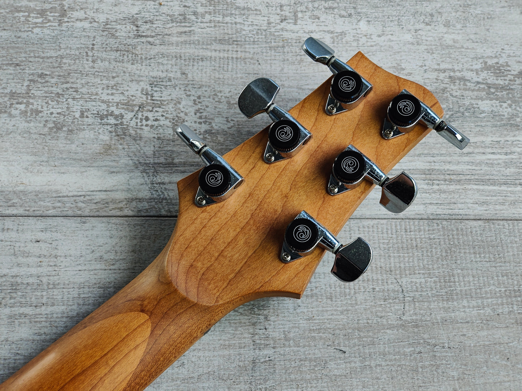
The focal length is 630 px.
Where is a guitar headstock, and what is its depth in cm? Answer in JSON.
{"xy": [281, 195], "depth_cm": 34.1}
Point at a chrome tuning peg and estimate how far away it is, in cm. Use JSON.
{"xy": [322, 237], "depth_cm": 32.4}
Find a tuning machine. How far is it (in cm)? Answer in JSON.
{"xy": [414, 114], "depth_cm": 33.0}
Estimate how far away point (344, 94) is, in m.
0.336
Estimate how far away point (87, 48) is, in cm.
41.4
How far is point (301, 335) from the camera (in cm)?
37.8
